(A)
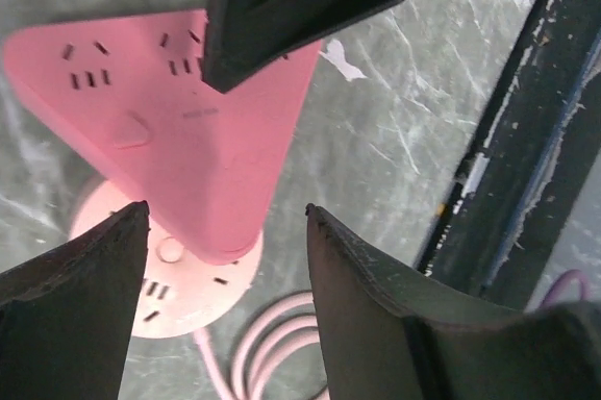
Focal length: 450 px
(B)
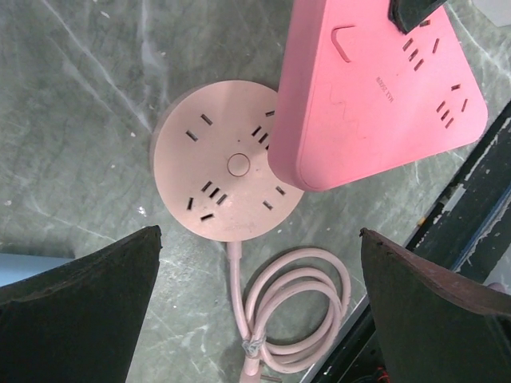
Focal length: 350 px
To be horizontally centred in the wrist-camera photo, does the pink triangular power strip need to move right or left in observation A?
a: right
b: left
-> a
